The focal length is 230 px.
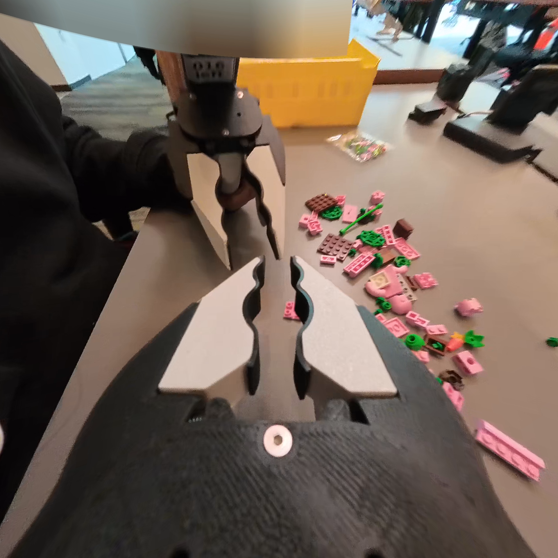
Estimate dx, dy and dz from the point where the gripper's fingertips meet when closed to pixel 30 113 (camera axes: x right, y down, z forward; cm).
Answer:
(-22.1, -13.2, 5.5)

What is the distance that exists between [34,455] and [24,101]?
0.924 feet

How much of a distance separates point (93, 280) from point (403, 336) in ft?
0.977

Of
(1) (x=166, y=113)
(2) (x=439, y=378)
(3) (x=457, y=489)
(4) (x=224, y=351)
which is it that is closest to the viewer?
(3) (x=457, y=489)

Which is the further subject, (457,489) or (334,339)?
(334,339)

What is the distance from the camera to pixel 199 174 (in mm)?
193

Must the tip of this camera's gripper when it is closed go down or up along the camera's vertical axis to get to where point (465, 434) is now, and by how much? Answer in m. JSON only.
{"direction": "down", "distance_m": 0.051}

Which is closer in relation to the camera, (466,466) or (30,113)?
(466,466)

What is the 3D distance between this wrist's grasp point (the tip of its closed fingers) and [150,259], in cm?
17.9

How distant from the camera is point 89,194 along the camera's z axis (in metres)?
0.322

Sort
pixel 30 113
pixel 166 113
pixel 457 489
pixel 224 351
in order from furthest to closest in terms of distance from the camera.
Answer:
pixel 166 113 → pixel 30 113 → pixel 224 351 → pixel 457 489

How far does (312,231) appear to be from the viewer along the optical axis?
0.901ft

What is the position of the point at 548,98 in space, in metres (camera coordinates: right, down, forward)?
(0.494, -0.330, 0.430)

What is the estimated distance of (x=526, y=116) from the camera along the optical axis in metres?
0.461

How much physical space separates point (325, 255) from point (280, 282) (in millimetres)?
63

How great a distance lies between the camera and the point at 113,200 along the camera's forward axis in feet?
1.066

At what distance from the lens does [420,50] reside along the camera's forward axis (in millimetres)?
794

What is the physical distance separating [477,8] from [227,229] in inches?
128.09

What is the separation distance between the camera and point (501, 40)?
226.2 cm

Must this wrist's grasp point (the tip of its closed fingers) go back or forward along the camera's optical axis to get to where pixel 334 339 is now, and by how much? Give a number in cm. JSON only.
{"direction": "back", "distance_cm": 7.4}

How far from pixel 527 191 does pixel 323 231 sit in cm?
30.8

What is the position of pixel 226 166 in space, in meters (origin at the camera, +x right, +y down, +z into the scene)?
(-0.051, -0.110, 0.229)

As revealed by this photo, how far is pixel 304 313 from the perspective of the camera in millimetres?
105

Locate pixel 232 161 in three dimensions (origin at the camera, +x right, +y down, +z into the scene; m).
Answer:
(-0.045, -0.114, 0.227)

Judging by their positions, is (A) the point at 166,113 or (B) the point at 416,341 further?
(A) the point at 166,113

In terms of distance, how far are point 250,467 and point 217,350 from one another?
0.114ft

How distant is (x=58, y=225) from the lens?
22.2cm
